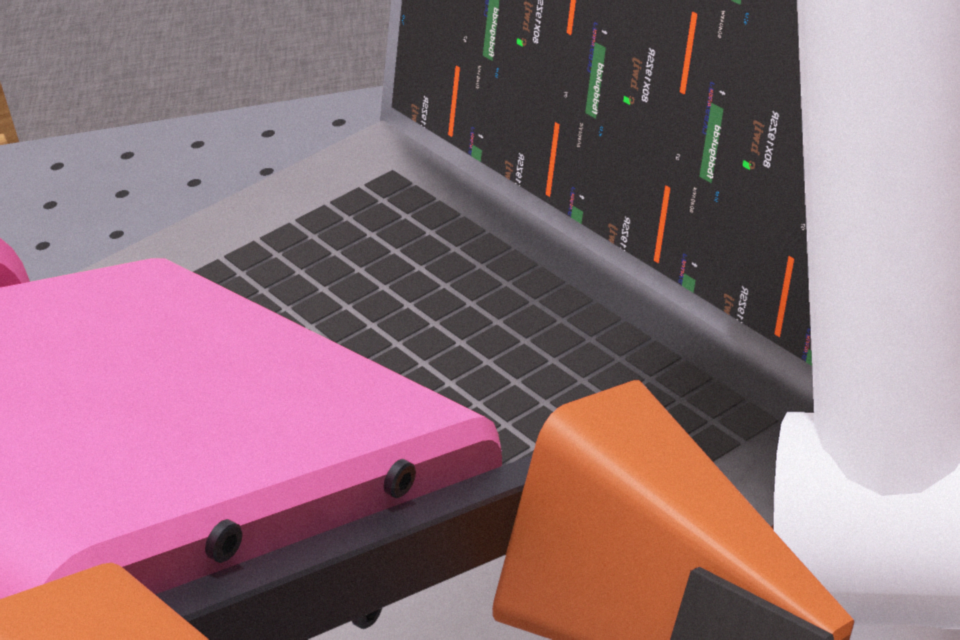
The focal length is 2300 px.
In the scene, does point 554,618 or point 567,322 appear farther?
point 567,322

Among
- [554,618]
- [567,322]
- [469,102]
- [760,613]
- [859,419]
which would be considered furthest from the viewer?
[469,102]

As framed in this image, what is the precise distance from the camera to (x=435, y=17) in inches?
41.13

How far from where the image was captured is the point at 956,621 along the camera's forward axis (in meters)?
0.61

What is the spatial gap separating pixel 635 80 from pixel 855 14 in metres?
0.38

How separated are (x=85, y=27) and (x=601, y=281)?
1782 mm

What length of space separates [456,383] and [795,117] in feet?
0.57

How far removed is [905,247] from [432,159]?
0.51 m

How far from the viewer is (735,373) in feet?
2.95

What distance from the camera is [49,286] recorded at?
1.026 ft

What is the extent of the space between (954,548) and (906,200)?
0.309 feet

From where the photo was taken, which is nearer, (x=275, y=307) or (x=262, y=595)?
(x=262, y=595)

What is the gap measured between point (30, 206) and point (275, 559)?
2.821 ft

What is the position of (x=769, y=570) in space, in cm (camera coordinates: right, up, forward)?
(3.7, -3.2, 29.0)

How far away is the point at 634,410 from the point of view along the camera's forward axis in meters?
0.31

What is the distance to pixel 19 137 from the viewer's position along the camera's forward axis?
8.066 feet

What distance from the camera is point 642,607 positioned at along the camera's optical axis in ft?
0.98

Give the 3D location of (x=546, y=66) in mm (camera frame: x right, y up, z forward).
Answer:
(28, 109, 984)

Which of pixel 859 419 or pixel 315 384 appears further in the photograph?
pixel 859 419

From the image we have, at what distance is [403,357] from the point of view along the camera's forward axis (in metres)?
0.94

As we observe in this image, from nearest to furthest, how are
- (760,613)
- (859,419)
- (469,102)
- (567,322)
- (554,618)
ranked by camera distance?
(760,613)
(554,618)
(859,419)
(567,322)
(469,102)

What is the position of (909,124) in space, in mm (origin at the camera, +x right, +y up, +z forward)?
(105, 48, 563)

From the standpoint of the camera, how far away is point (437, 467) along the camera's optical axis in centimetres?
29.7
